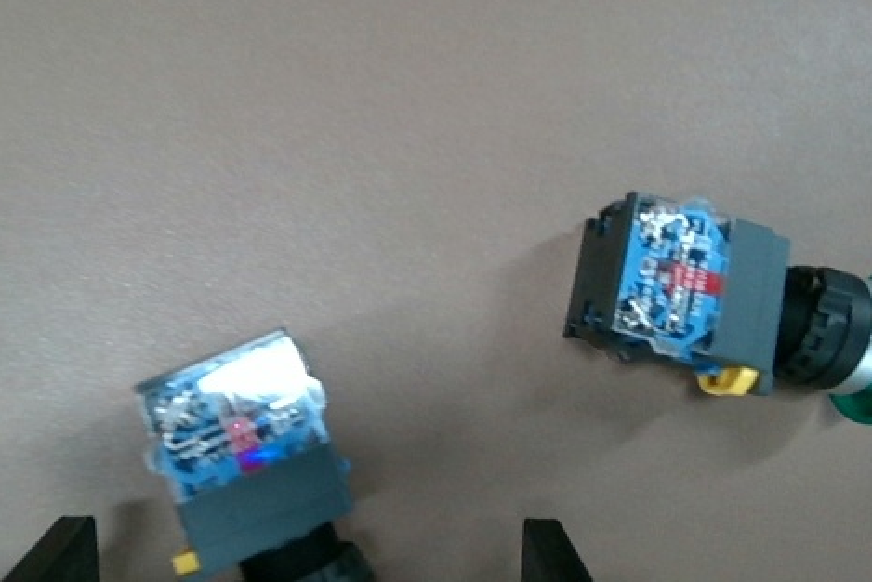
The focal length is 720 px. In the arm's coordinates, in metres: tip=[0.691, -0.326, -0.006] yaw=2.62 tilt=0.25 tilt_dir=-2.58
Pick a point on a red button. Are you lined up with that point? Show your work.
Red button: at (263, 523)
Going straight down, the gripper lands at: (312, 535)
Error right in the picture ≈ -0.011 m
Error up in the picture ≈ 0.007 m
Picture right, in the arm's axes = (cos(yaw), sin(yaw)) = (cos(2.62), sin(2.62)) = (-0.867, 0.498)
Picture up, in the arm's axes = (-sin(yaw), cos(yaw)) = (-0.498, -0.867)
Move = error right · picture right + error up · picture up = -0.011 · (-0.867, 0.498) + 0.007 · (-0.498, -0.867) = (0.006, -0.012) m
Goal = tip + move = (0.691, -0.326) + (0.006, -0.012) = (0.697, -0.338) m
Length of the move = √(0.006² + (-0.012)²) = 0.013 m
Lined up (within 0.02 m)? 0.013 < 0.02, so yes
